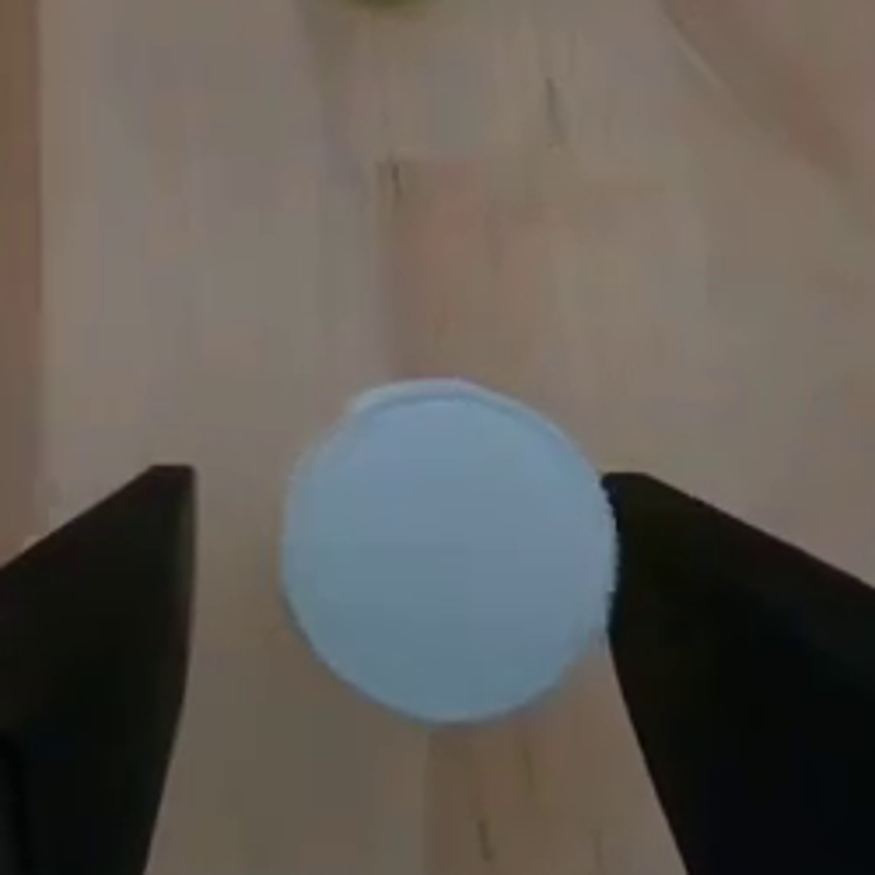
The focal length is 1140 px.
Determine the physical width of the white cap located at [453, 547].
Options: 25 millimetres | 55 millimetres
25 millimetres
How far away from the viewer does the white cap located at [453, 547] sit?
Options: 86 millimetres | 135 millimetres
86 millimetres
